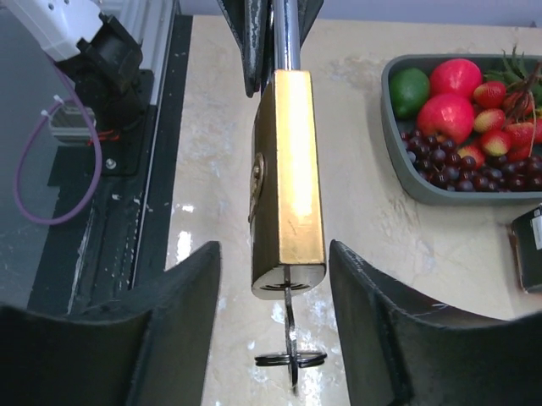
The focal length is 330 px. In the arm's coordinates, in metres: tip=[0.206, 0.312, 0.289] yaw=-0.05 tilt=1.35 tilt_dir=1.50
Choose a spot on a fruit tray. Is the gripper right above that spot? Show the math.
Fruit tray: pixel (388, 127)
Spot straight below the gripper: (259, 329)
Error right in the picture ≈ 0.176 m
Error up in the picture ≈ 0.269 m
Picture right, in the arm's axes = (cos(yaw), sin(yaw)) = (cos(-0.05), sin(-0.05)) = (0.999, -0.050)
Picture up, in the arm's axes = (-sin(yaw), cos(yaw)) = (0.050, 0.999)
Move = error right · picture right + error up · picture up = 0.176 · (0.999, -0.050) + 0.269 · (0.050, 0.999) = (0.189, 0.260) m
Target = tip + move = (0.206, 0.312) + (0.189, 0.260) = (0.395, 0.572) m
Length of the move = √(0.189² + 0.260²) = 0.321 m
Lined up (within 0.02 m)? 0.321 ≥ 0.02, so no
